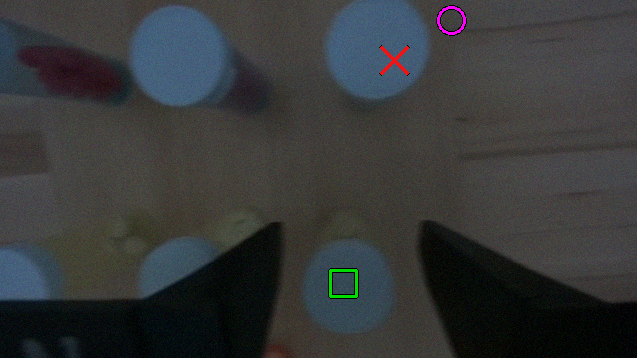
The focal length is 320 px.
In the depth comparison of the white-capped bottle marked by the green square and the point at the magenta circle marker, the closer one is the white-capped bottle marked by the green square.
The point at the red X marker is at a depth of 8.3 cm.
